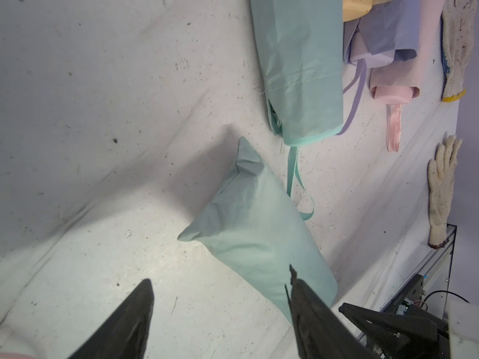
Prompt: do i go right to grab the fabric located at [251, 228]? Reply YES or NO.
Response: YES

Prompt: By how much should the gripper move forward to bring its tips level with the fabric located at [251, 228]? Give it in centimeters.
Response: 4.4

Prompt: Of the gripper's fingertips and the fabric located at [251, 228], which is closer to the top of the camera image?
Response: the fabric located at [251, 228]

